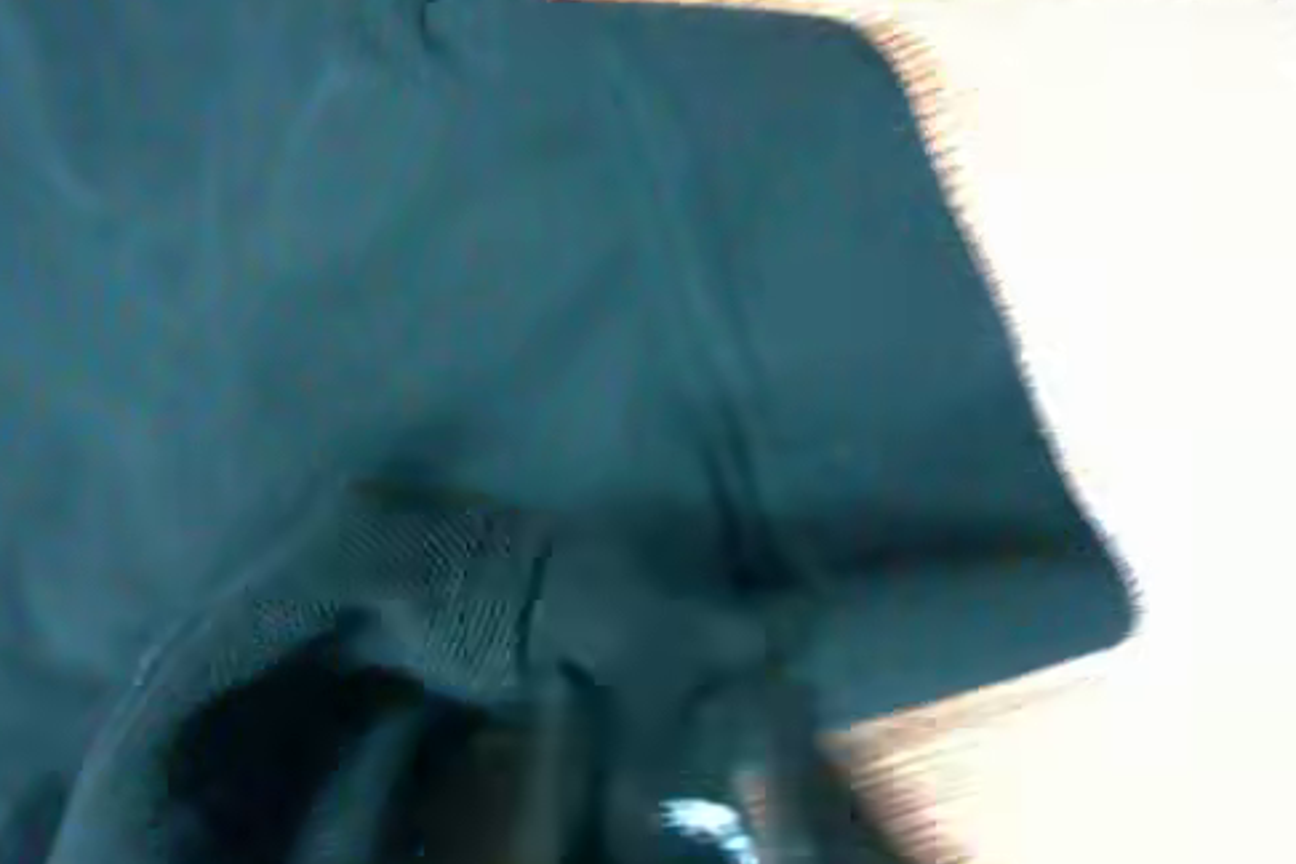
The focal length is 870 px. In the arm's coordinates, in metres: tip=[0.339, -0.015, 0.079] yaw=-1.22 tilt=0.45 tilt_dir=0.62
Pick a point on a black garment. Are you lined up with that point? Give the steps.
Black garment: pixel (316, 220)
Going straight down, the gripper lands at: (725, 567)
Error right in the picture ≈ -0.092 m
Error up in the picture ≈ 0.074 m
Picture right, in the arm's axes = (cos(yaw), sin(yaw)) = (cos(-1.22), sin(-1.22)) = (0.344, -0.939)
Picture up, in the arm's axes = (-sin(yaw), cos(yaw)) = (0.939, 0.344)
Move = error right · picture right + error up · picture up = -0.092 · (0.344, -0.939) + 0.074 · (0.939, 0.344) = (0.038, 0.112) m
Goal = tip + move = (0.339, -0.015) + (0.038, 0.112) = (0.377, 0.097) m
Distance to move = √(0.038² + 0.112²) = 0.118 m
Lined up (within 0.02 m)? 0.118 ≥ 0.02, so no
